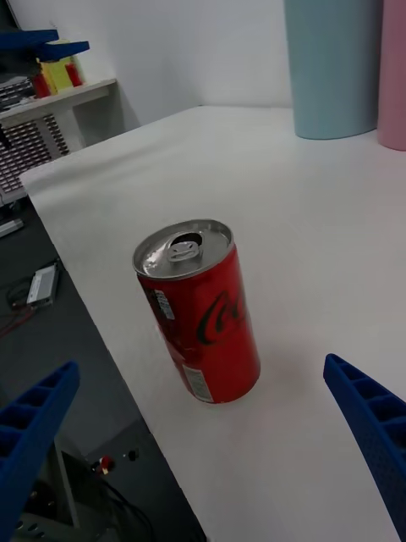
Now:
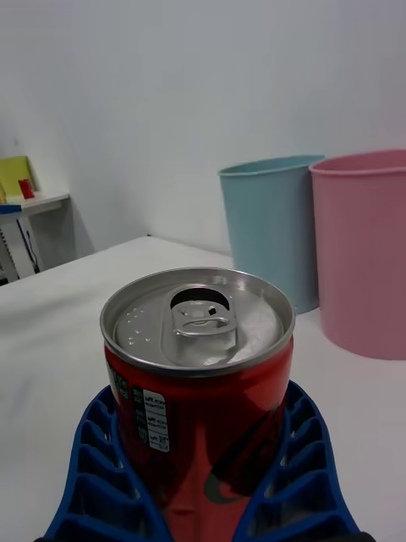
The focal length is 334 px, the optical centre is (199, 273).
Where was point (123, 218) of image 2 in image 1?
[174, 92]
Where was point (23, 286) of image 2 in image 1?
[89, 151]
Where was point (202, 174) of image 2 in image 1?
[259, 16]
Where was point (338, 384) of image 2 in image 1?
[391, 171]
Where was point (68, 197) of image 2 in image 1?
[115, 82]
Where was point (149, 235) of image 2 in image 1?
[200, 104]
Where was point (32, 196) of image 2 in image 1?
[80, 83]
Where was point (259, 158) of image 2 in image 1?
out of view
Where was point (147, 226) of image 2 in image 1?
[199, 96]
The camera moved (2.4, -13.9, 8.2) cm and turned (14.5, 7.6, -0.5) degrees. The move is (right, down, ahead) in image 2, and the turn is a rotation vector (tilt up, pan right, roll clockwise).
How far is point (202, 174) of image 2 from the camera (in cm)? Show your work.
In image 1: (259, 16)
Lens distortion: too large to triangulate
Estimated depth ~ 78.1 cm
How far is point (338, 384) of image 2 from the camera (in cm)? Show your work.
In image 1: (391, 171)
Lens distortion: small
With the camera's turn undone = (391, 171) rotated by (-14.5, -7.6, 0.5) degrees = (330, 263)
Shift in y = 263 - 384 = -121 px
Pixels from centre = 263 - 273 = -10 px
Depth = (focal length * move down - pixels from centre * move ahead) / shift = (334 * (-13.9) - (-10) * 8.2) / (-121) = (-4642.6 - (-82)) / (-121) = -4560.6 / (-121) = 37.7 cm
